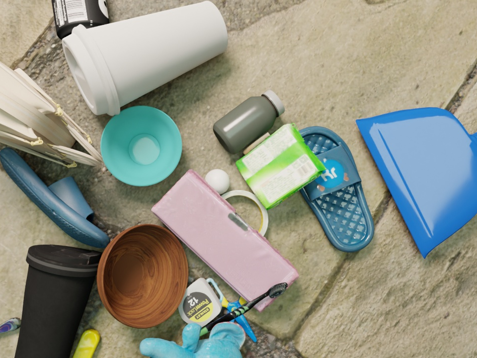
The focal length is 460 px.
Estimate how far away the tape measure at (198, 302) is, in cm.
70.7
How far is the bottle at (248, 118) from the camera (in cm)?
71.4
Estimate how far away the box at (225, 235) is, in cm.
69.4
